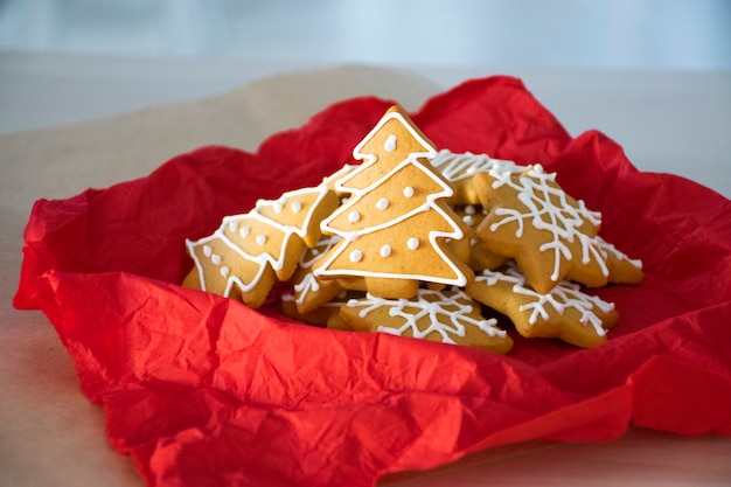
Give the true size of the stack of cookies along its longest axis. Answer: approximately 22cm
